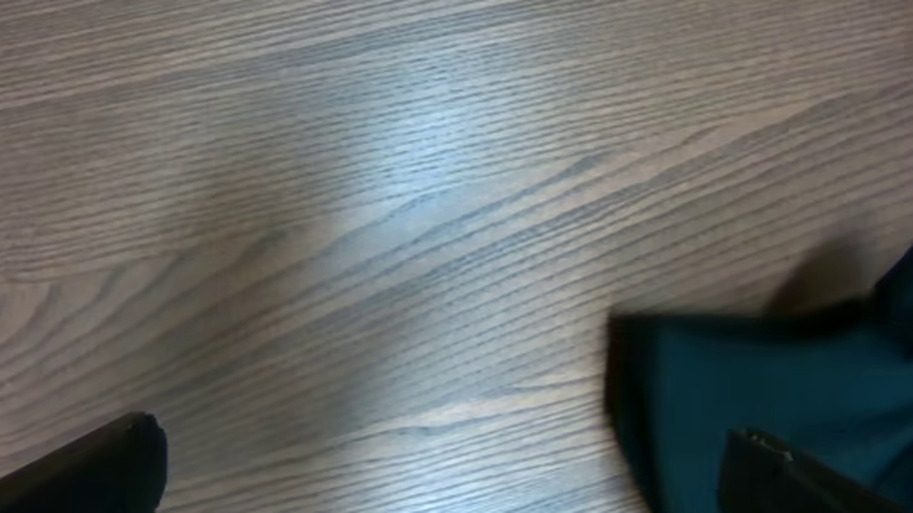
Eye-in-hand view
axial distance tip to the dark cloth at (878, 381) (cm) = 18.0
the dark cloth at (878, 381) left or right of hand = right
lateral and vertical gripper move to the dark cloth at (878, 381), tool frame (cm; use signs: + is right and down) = 23.7, 13.7
